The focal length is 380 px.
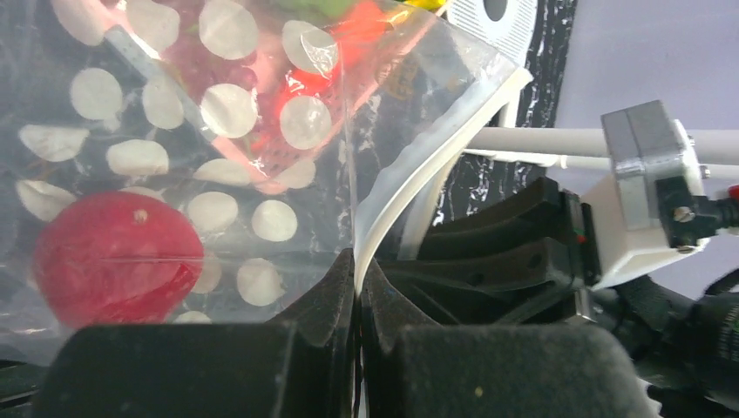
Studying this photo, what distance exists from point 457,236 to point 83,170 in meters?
0.236

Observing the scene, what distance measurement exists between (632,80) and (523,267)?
28.94 inches

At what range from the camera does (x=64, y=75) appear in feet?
0.743

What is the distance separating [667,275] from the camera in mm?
672

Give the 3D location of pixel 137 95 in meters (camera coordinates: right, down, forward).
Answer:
(-0.144, -0.075, 0.238)

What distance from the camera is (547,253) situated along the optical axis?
6.56 inches

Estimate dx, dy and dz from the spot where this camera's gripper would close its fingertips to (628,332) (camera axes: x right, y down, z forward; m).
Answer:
(0.141, 0.045, 0.044)

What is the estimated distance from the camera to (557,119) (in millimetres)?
760

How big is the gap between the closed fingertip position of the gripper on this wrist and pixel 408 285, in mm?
71

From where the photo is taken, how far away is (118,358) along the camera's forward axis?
3.1 centimetres

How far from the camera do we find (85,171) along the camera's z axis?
0.772 feet

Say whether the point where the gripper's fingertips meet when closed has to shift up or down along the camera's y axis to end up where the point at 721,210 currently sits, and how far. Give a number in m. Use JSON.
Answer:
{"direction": "up", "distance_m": 0.019}

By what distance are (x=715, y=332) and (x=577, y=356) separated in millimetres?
205

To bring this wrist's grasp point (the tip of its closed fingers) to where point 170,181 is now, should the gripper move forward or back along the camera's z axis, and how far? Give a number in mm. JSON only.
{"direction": "forward", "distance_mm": 98}

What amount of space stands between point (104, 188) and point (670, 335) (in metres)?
0.334

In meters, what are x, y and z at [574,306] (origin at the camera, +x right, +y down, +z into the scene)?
(0.092, 0.040, 0.162)

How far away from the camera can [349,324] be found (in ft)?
0.270

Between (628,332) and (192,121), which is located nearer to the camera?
(628,332)

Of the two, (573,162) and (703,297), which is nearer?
(703,297)

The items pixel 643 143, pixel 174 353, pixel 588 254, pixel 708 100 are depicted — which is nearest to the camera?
pixel 174 353

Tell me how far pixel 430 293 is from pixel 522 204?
0.070 meters

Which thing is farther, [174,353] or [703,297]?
[703,297]

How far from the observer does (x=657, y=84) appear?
0.671 metres

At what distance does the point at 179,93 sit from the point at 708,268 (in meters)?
0.824

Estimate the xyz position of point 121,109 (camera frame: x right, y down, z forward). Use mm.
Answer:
(-153, -66, 236)

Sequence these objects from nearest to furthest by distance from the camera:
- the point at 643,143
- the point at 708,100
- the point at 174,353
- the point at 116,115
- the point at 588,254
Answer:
the point at 174,353 → the point at 643,143 → the point at 588,254 → the point at 116,115 → the point at 708,100

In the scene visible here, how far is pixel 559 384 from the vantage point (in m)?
0.030
